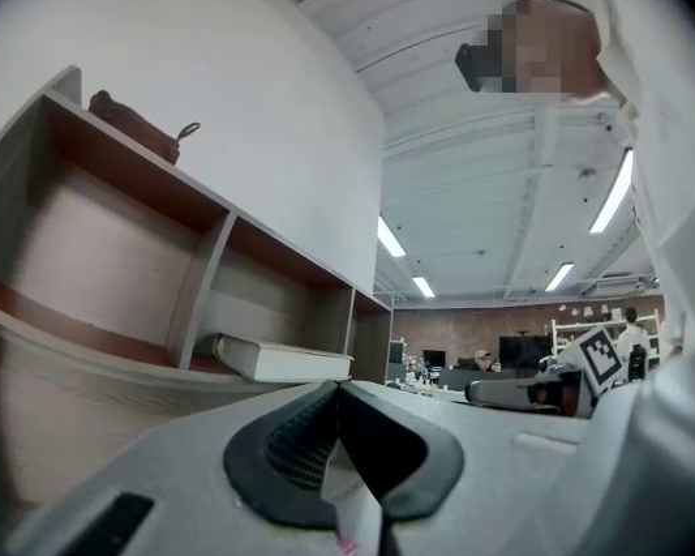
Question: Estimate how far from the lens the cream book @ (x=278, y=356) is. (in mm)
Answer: 245 millimeters

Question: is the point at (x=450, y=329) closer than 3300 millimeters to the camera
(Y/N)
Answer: N

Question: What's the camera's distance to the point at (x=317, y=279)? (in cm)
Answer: 45.9 centimeters

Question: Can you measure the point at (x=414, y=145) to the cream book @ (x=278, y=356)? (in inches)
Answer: 82.0 inches

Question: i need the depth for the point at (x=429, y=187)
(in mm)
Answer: 2079 millimeters

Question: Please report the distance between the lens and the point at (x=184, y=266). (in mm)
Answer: 278 millimeters

